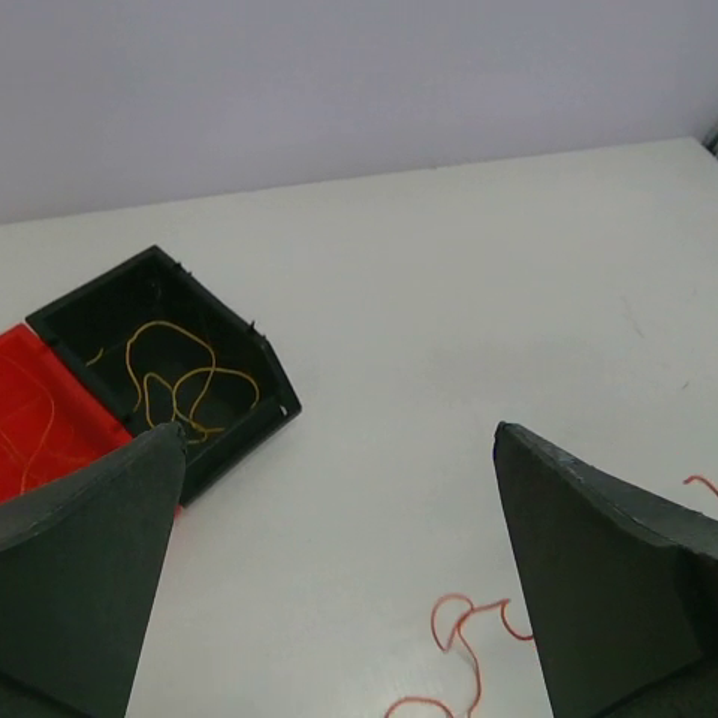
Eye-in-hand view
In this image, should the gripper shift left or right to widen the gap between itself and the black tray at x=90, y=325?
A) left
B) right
B

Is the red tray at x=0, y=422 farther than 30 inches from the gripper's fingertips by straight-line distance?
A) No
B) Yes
A

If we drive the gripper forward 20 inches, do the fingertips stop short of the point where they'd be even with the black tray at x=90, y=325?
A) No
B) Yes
A

